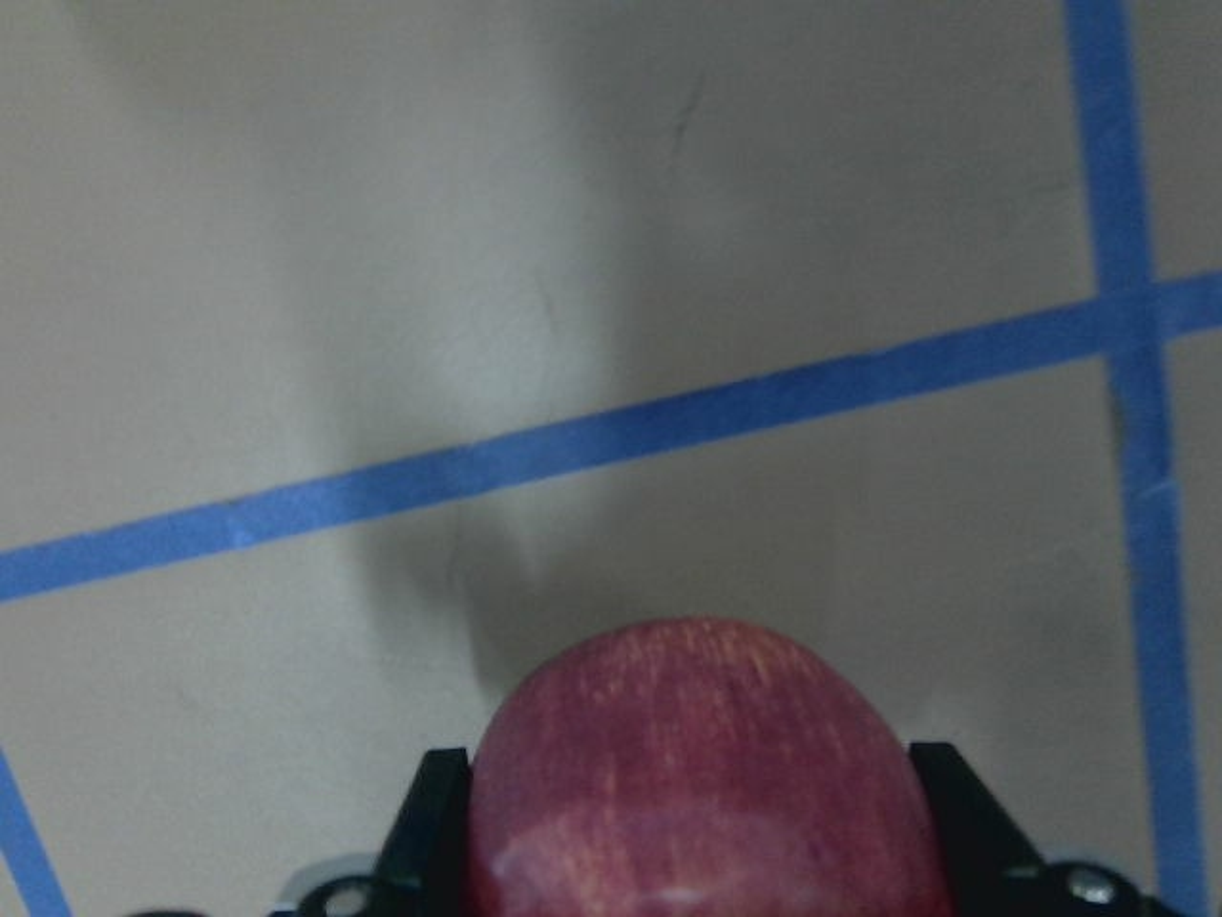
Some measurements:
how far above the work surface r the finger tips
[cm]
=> 1.5 cm
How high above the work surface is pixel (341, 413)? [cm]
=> 0.0 cm
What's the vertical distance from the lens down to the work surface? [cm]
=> 15.8 cm
